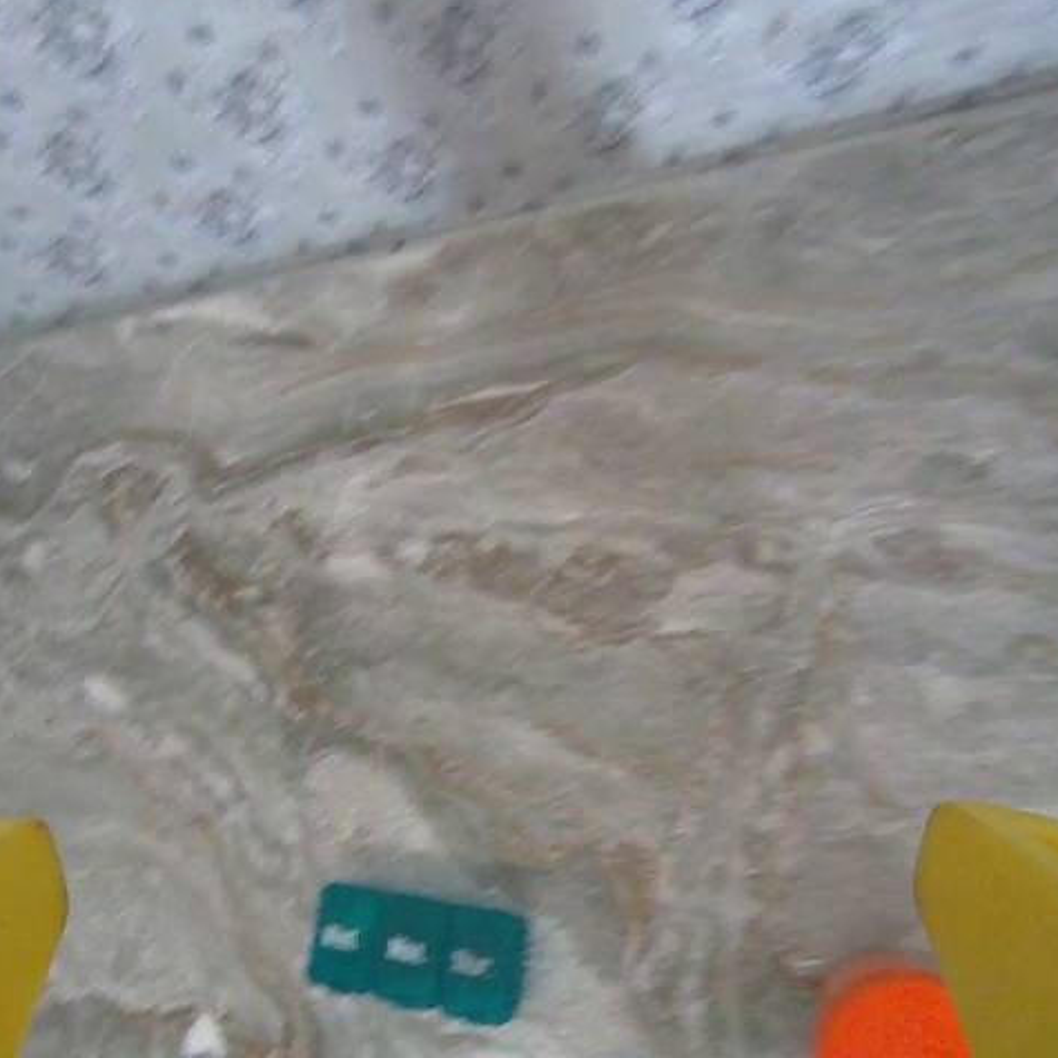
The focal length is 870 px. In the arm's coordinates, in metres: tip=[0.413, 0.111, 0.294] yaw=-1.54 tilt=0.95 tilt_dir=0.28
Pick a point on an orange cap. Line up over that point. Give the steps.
Orange cap: pixel (885, 1007)
Going straight down, the gripper lands at: (730, 925)
Offset right in the picture ≈ 0.047 m
Offset up in the picture ≈ -0.025 m
Picture right, in the arm's axes = (cos(yaw), sin(yaw)) = (cos(-1.54), sin(-1.54)) = (0.031, -1.000)
Picture up, in the arm's axes = (-sin(yaw), cos(yaw)) = (1.000, 0.031)
Move = offset right * picture right + offset up * picture up = 0.047 * (0.031, -1.000) + (-0.025) * (1.000, 0.031) = (-0.024, -0.048) m
Goal = tip + move = (0.413, 0.111) + (-0.024, -0.048) = (0.389, 0.063) m
Distance to move = sqrt((-0.024)^2 + (-0.048)^2) = 0.054 m
Already lined up (within 0.02 m)? 0.054 >= 0.02, so no
